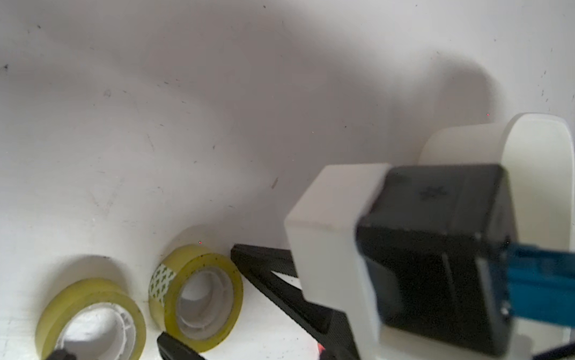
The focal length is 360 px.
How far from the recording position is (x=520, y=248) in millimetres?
91

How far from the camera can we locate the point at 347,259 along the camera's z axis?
9.5 centimetres

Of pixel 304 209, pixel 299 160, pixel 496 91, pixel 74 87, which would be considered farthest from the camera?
pixel 496 91

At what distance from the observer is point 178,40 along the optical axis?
177mm

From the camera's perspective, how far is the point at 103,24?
0.149 metres

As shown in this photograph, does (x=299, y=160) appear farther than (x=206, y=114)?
Yes

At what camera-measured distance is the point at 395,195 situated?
0.098 m

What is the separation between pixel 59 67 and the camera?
137 mm

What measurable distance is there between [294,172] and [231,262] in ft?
0.249

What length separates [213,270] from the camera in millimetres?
190

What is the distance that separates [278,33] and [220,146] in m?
0.079

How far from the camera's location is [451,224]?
83 mm

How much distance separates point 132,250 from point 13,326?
0.192 feet

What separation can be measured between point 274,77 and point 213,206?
0.277 ft

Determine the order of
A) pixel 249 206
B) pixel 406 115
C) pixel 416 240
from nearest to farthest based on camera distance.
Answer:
pixel 416 240, pixel 249 206, pixel 406 115

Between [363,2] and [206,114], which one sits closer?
[206,114]

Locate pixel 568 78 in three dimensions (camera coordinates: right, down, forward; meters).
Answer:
(0.380, -0.137, 0.610)

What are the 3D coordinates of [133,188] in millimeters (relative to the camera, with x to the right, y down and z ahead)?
(-76, 4, 167)

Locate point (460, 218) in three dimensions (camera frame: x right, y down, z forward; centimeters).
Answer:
(3.3, 0.7, 8.4)

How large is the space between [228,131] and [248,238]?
6.2 cm

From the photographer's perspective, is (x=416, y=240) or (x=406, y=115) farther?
(x=406, y=115)

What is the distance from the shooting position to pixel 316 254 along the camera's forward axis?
0.330 feet

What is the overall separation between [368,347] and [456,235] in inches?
1.48
